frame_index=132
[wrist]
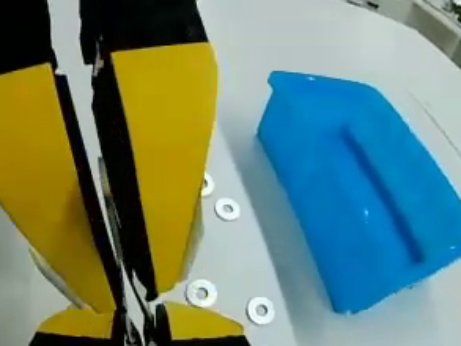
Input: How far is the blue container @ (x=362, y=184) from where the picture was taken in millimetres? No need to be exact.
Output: 258
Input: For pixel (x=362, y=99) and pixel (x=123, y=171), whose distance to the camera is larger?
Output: pixel (x=362, y=99)
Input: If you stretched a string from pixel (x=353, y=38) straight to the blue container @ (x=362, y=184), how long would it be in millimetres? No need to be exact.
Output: 407
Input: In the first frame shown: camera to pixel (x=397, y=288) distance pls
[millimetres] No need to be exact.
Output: 137
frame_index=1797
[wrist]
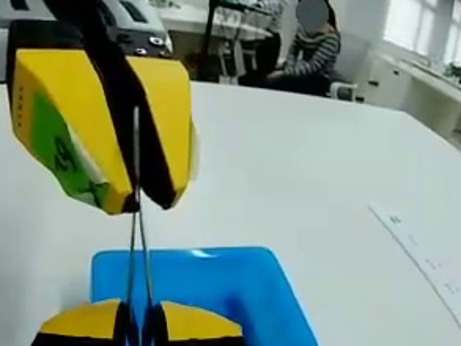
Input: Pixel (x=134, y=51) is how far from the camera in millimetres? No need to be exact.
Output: 98
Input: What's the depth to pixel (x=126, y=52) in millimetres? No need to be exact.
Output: 95
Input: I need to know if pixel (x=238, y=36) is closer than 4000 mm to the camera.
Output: yes
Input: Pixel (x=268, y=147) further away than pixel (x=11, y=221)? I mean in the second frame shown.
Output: yes
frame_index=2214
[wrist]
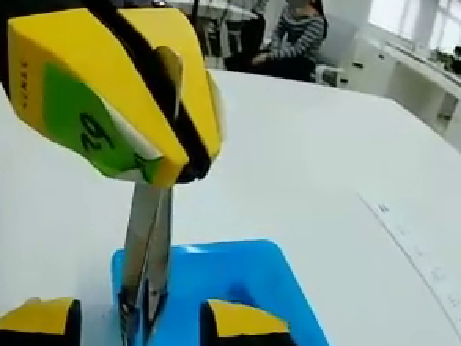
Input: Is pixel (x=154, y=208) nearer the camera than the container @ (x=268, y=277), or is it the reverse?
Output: pixel (x=154, y=208)
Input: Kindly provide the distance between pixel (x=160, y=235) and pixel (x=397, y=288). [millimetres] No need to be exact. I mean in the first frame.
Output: 129
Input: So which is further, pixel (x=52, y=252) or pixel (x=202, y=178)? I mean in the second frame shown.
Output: pixel (x=202, y=178)
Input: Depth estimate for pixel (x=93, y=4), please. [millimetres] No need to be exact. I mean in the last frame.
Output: 79
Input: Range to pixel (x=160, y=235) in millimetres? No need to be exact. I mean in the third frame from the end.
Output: 60
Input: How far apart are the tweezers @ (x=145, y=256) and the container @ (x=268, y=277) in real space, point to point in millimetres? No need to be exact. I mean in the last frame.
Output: 161
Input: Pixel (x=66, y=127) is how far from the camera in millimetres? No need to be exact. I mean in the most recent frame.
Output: 64
